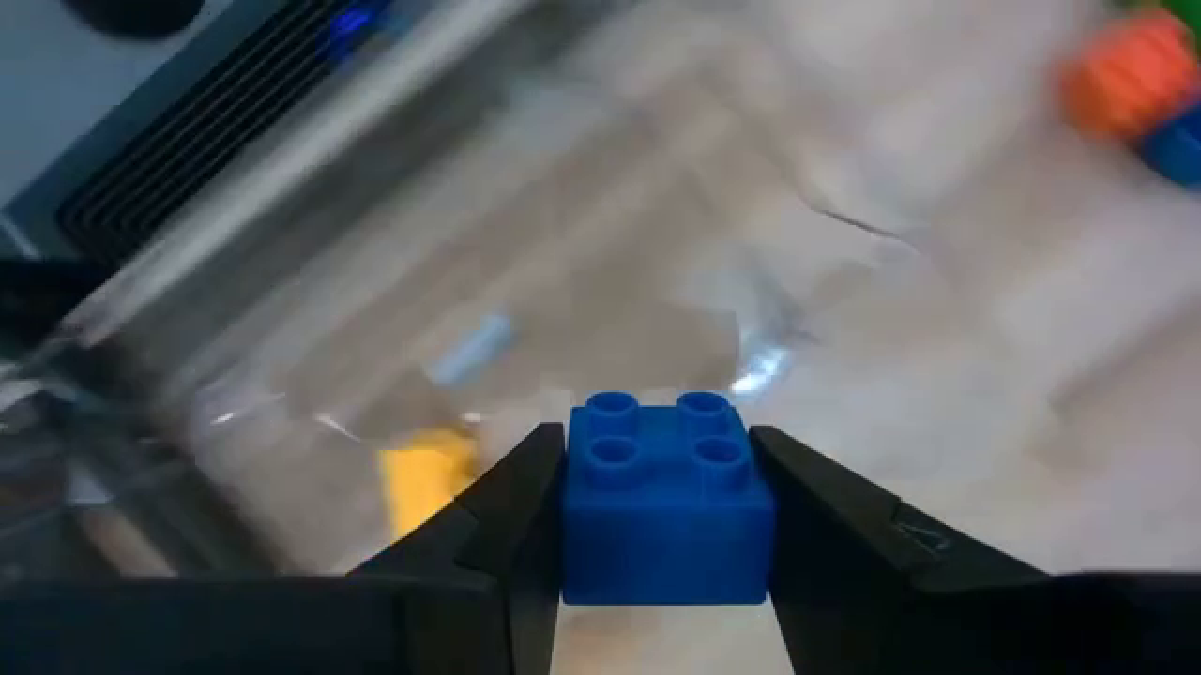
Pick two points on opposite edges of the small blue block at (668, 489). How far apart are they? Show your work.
Physical size ≈ 3.4 cm
Edges: (668, 407), (668, 602)
Size in pixels = 602 − 407 = 195 px
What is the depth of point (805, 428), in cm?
25.0
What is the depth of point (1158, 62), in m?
0.217
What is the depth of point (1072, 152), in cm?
24.0
